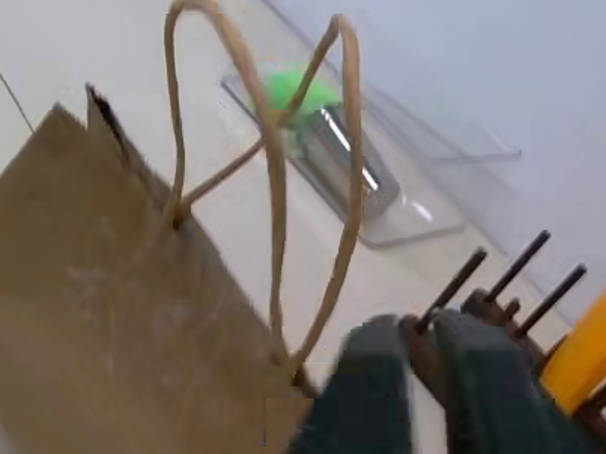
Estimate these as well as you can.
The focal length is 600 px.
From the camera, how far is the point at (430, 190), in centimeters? Looks like 60.7cm.
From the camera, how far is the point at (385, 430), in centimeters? Looks like 6.3cm.
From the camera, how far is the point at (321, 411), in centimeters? Looks like 6.8cm.
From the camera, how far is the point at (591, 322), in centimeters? Looks like 30.2cm.
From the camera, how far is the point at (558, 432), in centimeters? Looks like 6.3cm.
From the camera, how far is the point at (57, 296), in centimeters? Looks like 22.2cm.
